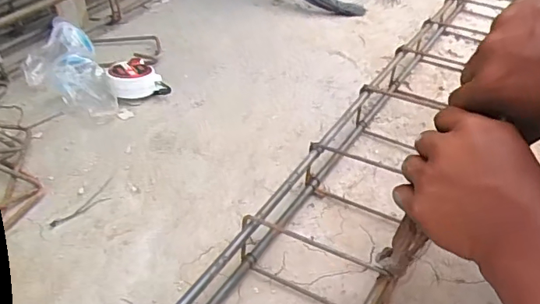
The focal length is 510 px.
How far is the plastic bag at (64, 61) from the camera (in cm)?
68.6
